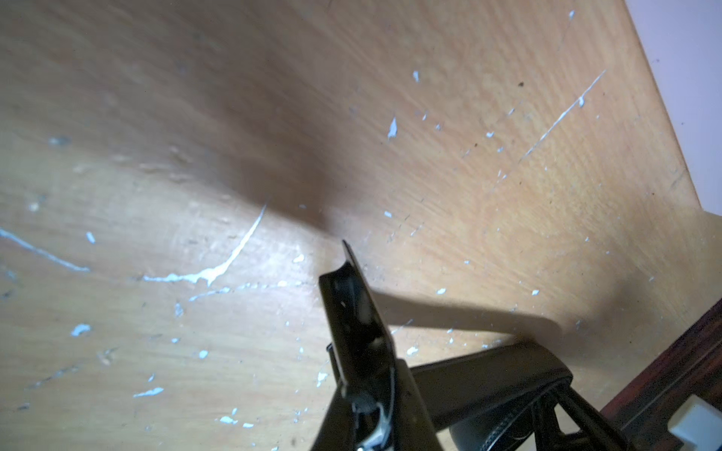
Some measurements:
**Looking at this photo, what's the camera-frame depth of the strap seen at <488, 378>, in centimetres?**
Along the camera's viewing axis, the strap seen at <488, 378> is 20 cm out.

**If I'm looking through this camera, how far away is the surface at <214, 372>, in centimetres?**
The surface at <214, 372> sits 14 cm from the camera.

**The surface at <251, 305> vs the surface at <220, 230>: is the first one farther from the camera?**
yes

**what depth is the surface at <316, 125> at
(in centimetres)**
The distance from the camera to the surface at <316, 125> is 10 cm.

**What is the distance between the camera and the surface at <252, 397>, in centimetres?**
The surface at <252, 397> lies at roughly 16 cm from the camera.

